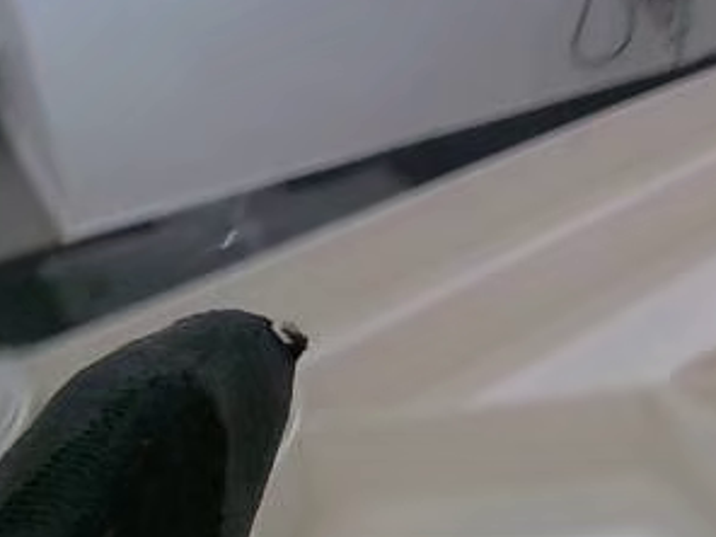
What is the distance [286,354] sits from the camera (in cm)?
10.2

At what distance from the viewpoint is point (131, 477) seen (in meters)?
0.075

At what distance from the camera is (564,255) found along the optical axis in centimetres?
32.6

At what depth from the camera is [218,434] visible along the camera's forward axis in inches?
3.34

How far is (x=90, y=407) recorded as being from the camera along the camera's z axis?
80 mm
